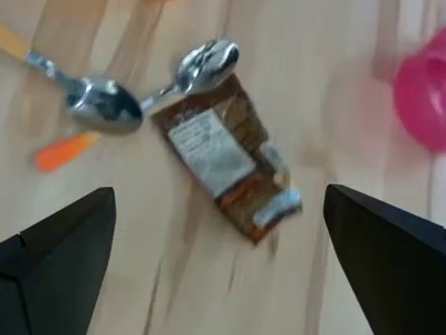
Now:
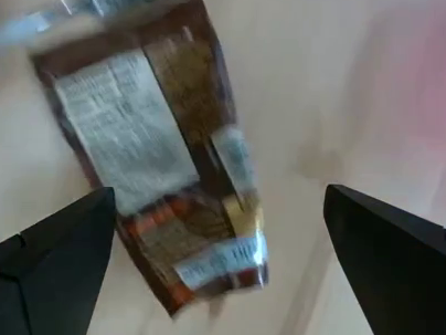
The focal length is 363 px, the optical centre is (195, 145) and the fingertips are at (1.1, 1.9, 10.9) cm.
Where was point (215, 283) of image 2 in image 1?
[276, 217]
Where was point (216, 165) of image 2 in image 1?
[262, 159]
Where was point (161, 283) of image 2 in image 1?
[245, 228]
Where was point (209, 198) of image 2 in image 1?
[264, 176]
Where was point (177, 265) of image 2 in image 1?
[252, 215]
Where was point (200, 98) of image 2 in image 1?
[247, 127]
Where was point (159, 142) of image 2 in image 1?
[229, 153]
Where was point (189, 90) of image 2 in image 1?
[240, 123]
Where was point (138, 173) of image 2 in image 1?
[219, 171]
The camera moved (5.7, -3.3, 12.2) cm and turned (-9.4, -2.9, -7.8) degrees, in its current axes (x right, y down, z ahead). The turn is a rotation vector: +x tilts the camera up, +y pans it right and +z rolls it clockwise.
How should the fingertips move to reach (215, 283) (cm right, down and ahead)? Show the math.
Match in image 1: (276, 217)
Lens distortion: small
With the camera's turn undone = (276, 217) rotated by (9.4, 2.9, 7.8) degrees = (287, 169)
Parallax in y = 169 − 283 = -114 px
Pixels from centre = 169 − 145 = 24 px
Depth = (focal length × move down − pixels from centre × move ahead) ÷ parallax = (363 × (-3.3) − 24 × 12.2) ÷ (-114) = (-1197.9 − 292.8) ÷ (-114) = -1490.7 ÷ (-114) = 13.1 cm
Right of the camera = (x − centre x) × depth ÷ focal length = (215 − 195) × 13.1 ÷ 363 = 0.7 cm
Down from the camera = (y − centre y) × depth ÷ focal length = (283 − 145) × 13.1 ÷ 363 = 5.0 cm
Offset = (right, down, depth) − fingertips = (0.7, 5.0, 13.1) − (1.1, 1.9, 10.9) = (-0.4, 3.1, 2.2) cm
Between the fingers? no
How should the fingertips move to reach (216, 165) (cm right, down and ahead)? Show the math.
Match in image 1: (262, 159)
Lens distortion: small
With the camera's turn undone = (262, 159) rotated by (9.4, 2.9, 7.8) degrees = (283, 110)
Parallax in x = 283 − 216 = 67 px
Pixels from centre = 283 − 195 = 88 px
Depth = (focal length × move right − pixels from centre × move ahead) ÷ parallax = (363 × 5.7 − 88 × 12.2) ÷ 67 = (2069.1 − 1073.6) ÷ 67 = 995.5 ÷ 67 = 14.9 cm
Right of the camera = (x − centre x) × depth ÷ focal length = (216 − 195) × 14.9 ÷ 363 = 0.9 cm
Down from the camera = (y − centre y) × depth ÷ focal length = (165 − 145) × 14.9 ÷ 363 = 0.8 cm
Offset = (right, down, depth) − fingertips = (0.9, 0.8, 14.9) − (1.1, 1.9, 10.9) = (-0.2, -1.1, 4.0) cm
Between the fingers? no
